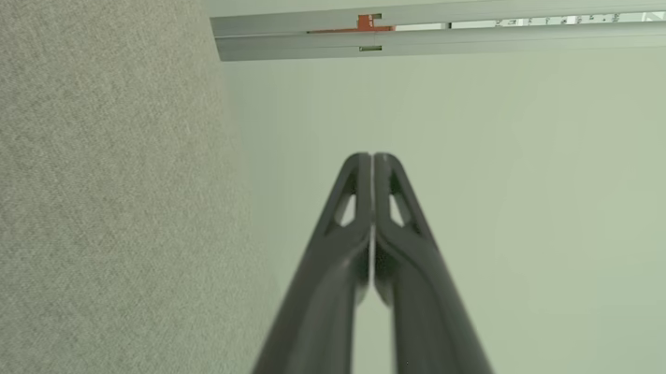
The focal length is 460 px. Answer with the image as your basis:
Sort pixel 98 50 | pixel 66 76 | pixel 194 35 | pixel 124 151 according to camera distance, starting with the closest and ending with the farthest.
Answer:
1. pixel 66 76
2. pixel 98 50
3. pixel 124 151
4. pixel 194 35

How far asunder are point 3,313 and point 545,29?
27.72 inches

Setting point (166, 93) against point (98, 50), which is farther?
point (166, 93)

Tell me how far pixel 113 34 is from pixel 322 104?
0.53 meters

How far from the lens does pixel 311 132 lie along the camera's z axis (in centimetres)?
78.5

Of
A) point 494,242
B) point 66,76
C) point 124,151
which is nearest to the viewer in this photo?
point 66,76

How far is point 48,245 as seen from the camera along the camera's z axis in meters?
0.20

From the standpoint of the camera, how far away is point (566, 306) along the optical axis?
990 mm

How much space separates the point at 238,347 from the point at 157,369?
13.6 centimetres

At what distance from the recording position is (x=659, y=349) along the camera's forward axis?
1.04 metres

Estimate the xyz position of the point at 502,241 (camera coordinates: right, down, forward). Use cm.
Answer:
(33.3, 10.6, 89.7)

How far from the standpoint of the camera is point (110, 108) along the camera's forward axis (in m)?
0.23

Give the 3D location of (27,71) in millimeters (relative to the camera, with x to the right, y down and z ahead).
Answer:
(-122, -47, 183)

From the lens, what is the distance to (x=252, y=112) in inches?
30.44

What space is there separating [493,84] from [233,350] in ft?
1.79

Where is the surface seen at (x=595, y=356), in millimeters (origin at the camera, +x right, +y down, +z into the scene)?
(621, 402, 1084)

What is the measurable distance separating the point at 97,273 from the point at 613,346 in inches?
46.25

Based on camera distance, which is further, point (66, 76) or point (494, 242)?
point (494, 242)

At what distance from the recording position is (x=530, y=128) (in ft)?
2.45

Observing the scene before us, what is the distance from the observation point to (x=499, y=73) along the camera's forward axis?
0.69 m

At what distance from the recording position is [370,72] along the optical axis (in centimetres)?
71.2

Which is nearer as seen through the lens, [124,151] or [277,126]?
[124,151]

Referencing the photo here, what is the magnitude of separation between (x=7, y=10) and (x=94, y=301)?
13.4cm
